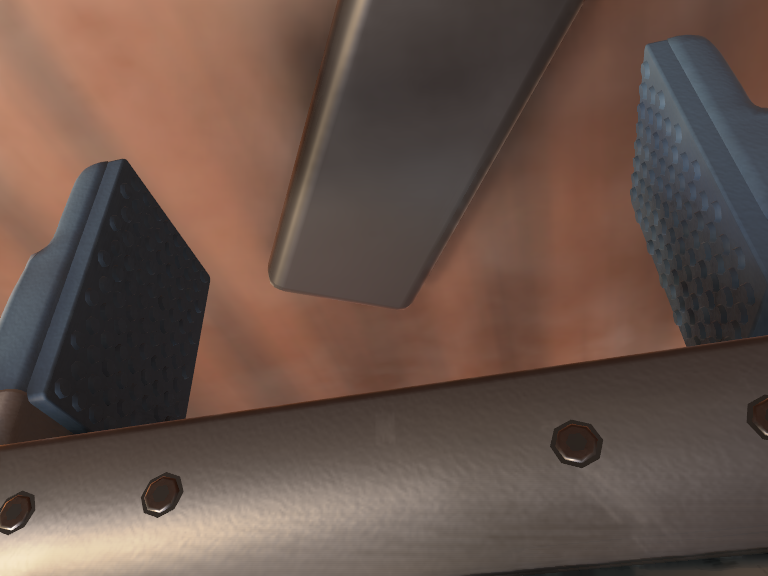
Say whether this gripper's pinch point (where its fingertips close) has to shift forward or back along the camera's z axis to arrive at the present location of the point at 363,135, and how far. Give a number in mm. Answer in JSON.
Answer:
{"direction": "forward", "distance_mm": 28}

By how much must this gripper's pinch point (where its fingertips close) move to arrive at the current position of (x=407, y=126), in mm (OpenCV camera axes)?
(4, -17, 26)

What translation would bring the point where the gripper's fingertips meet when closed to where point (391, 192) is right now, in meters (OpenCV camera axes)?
(0.001, -0.004, 0.043)

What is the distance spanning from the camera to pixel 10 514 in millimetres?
71

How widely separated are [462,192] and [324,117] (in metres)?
0.043

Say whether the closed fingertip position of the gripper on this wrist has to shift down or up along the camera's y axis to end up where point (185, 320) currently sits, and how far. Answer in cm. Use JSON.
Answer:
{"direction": "down", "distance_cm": 2.9}

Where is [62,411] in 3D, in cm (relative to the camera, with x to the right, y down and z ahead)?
(-4.7, 1.8, 9.4)

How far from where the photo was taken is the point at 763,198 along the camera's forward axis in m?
0.081

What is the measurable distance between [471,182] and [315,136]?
0.141 ft

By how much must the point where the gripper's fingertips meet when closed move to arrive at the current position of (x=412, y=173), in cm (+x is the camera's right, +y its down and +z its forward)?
(0.6, -0.8, 3.8)

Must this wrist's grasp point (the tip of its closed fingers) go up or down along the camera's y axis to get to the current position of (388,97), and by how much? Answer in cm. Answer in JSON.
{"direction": "up", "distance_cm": 2.2}

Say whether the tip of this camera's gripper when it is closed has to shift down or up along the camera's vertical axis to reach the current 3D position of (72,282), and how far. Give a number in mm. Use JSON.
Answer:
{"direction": "down", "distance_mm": 21}

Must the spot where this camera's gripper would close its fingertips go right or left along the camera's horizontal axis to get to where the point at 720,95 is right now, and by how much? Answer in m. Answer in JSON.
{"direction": "right", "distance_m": 0.048}

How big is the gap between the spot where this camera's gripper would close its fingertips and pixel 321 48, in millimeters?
48

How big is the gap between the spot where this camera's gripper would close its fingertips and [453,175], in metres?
0.043

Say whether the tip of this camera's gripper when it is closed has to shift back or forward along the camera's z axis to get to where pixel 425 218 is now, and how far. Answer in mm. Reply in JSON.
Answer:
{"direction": "forward", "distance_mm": 51}

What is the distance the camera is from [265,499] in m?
0.065

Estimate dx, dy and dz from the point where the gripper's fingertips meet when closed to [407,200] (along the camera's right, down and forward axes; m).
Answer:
(0.005, -0.002, 0.046)

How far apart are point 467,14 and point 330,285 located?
95 millimetres

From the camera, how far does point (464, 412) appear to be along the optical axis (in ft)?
0.217
